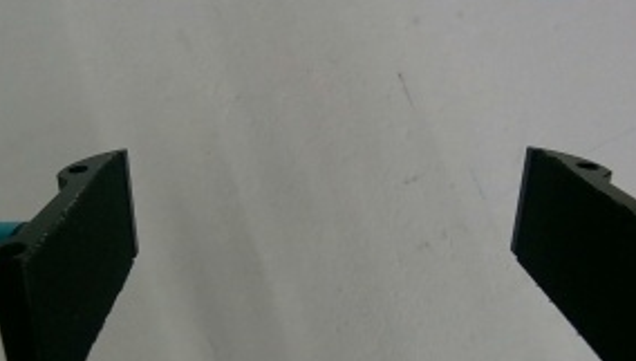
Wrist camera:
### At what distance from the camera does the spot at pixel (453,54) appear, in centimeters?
22.0 cm.

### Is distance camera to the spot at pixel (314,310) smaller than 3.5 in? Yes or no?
no

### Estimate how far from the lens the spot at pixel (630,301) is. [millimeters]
Close to 78 mm.

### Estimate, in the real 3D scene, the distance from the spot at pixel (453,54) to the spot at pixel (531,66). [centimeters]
Estimated: 3.9 cm.

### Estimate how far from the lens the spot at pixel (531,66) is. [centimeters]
The camera is 22.9 cm from the spot at pixel (531,66).

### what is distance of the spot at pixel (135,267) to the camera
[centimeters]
17.9 cm or so.

